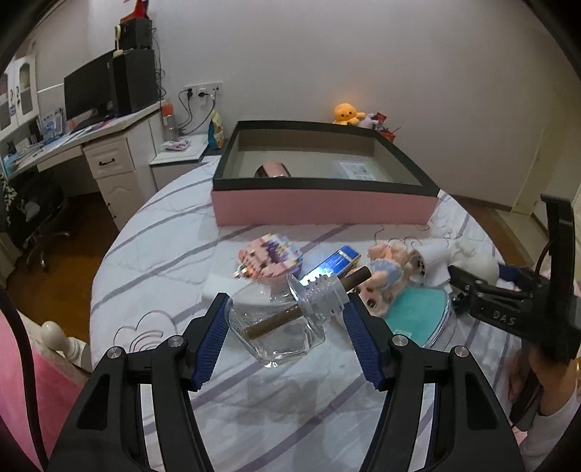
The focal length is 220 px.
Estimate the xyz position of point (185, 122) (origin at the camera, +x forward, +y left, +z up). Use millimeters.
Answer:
(1152, 623, 728)

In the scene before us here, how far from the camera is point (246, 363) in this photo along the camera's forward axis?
135 millimetres

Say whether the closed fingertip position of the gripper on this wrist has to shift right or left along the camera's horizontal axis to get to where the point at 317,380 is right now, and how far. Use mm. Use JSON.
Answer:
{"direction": "right", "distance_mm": 22}

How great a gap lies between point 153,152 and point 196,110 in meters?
0.381

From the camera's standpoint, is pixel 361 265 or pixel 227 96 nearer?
pixel 361 265

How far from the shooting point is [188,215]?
0.245 metres

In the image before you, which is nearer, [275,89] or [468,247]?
[468,247]

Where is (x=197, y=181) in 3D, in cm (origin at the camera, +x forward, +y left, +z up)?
(30.3, 12.9, 8.5)

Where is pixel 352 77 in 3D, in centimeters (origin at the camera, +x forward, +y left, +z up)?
(103.0, -40.0, 96.3)

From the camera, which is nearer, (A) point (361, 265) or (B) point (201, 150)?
(A) point (361, 265)

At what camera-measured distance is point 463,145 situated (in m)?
1.286

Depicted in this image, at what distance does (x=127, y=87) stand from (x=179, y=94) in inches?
14.95

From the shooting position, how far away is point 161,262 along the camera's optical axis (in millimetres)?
193

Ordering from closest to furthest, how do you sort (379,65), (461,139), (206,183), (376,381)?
1. (376,381)
2. (206,183)
3. (379,65)
4. (461,139)

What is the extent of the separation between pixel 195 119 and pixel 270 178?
4.189ft

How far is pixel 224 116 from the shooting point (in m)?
1.172

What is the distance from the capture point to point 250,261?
0.593 ft

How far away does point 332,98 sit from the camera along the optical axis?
1.131 meters

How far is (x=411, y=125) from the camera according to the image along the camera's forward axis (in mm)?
1228

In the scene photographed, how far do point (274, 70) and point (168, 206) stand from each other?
1.180 meters

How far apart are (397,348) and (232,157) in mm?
308

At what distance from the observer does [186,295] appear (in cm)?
17.0

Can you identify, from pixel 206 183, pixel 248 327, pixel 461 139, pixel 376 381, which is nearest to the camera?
pixel 376 381

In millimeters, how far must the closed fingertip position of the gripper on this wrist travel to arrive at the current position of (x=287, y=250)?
65

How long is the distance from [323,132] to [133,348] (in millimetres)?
425

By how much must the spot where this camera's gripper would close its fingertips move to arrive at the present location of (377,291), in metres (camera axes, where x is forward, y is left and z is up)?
(0.018, -0.066, -0.003)

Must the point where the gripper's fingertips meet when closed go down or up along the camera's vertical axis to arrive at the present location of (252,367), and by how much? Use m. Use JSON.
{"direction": "down", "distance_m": 0.053}
